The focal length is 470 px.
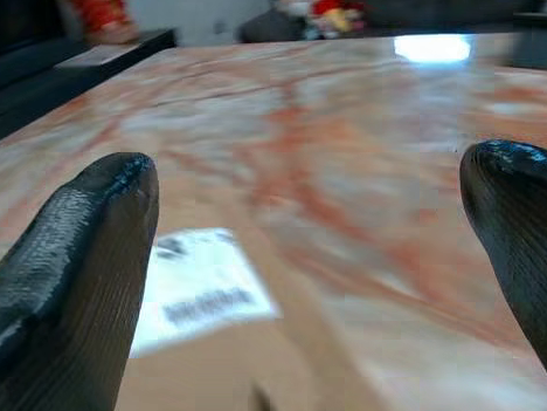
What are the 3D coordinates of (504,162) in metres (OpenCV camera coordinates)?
(0.041, -0.008, 0.085)

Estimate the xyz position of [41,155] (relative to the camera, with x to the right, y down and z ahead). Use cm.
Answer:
(-26.9, -5.8, 54.7)

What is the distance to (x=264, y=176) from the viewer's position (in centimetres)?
43.9

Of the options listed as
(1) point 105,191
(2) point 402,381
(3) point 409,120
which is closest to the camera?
(1) point 105,191

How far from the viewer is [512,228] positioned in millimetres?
84

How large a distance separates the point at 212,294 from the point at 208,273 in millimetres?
20

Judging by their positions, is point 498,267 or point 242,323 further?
point 242,323

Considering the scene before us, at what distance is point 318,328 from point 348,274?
5.5 centimetres

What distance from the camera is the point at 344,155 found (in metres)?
0.463

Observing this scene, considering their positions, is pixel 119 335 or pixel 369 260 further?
pixel 369 260

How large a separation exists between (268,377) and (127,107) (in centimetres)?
53.1

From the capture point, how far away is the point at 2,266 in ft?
0.197

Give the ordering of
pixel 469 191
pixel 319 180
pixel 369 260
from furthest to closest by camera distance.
pixel 319 180
pixel 369 260
pixel 469 191

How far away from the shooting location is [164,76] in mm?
810

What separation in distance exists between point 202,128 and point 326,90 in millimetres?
182

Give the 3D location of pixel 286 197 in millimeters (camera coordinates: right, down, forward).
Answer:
(10, -7, 402)

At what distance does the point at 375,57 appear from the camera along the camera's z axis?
777 mm

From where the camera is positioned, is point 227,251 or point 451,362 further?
point 227,251

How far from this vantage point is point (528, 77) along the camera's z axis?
0.611 metres

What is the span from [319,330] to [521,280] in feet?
0.621

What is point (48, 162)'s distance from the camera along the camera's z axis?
52.8 cm

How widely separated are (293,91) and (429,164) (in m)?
0.277

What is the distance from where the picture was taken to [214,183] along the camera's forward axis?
427 millimetres
